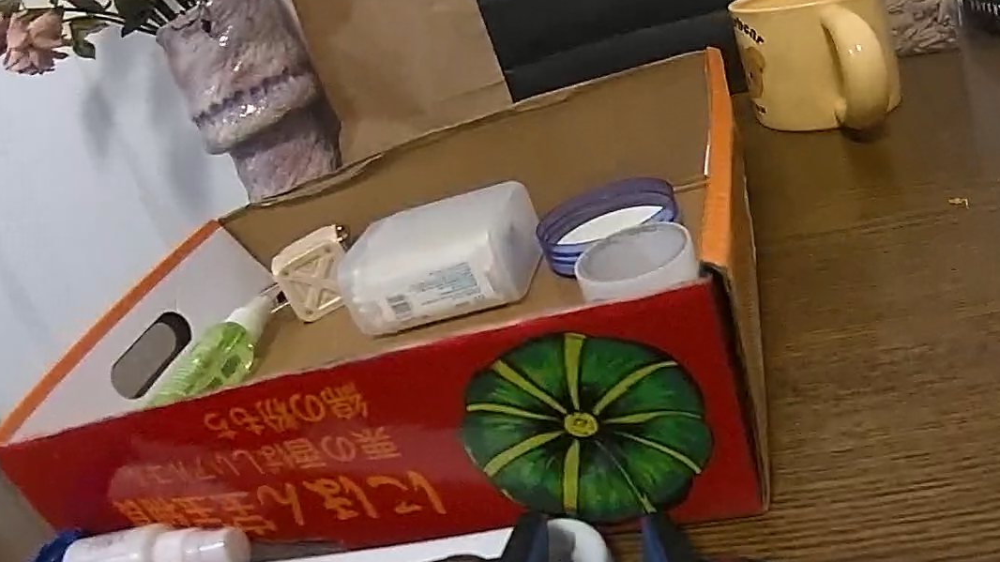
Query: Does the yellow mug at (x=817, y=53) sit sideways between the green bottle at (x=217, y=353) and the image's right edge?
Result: yes
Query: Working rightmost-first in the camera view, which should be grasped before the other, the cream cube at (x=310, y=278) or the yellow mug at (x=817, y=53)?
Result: the yellow mug
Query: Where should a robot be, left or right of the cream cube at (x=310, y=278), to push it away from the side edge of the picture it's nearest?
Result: left
